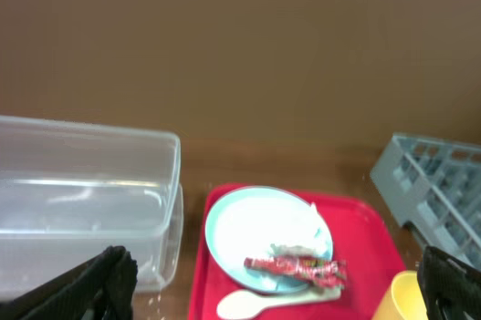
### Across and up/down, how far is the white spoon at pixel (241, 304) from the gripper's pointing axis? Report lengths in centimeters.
Left 4.1 centimeters; down 23.2 centimeters

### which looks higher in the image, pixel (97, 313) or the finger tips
The finger tips

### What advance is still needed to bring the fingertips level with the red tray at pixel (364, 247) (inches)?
11.2 inches

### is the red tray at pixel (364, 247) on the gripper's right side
Yes

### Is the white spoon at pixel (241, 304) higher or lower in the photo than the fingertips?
Lower

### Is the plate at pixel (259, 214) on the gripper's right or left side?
Left

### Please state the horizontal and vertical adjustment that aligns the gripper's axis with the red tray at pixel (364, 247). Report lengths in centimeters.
Right 13.8 centimeters; down 26.0 centimeters

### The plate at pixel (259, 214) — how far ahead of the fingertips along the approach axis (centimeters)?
30.8 centimeters

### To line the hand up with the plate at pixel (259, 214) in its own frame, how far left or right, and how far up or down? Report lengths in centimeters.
Left 2.7 centimeters; down 21.4 centimeters

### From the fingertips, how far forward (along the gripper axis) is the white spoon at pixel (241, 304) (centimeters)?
16.0 centimeters

